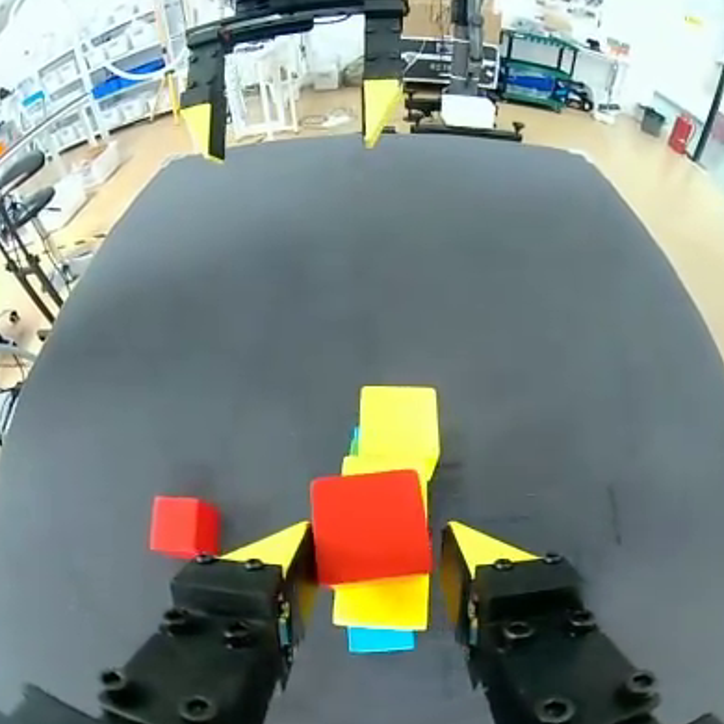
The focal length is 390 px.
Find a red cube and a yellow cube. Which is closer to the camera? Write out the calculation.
Red cube: pixel (370, 530), depth ≈ 9.7 cm
Yellow cube: pixel (400, 416), depth ≈ 14.8 cm
Depths: 9.7 < 14.8
Answer: red cube
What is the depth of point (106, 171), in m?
2.132
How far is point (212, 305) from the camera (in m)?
0.300
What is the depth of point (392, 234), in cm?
34.9
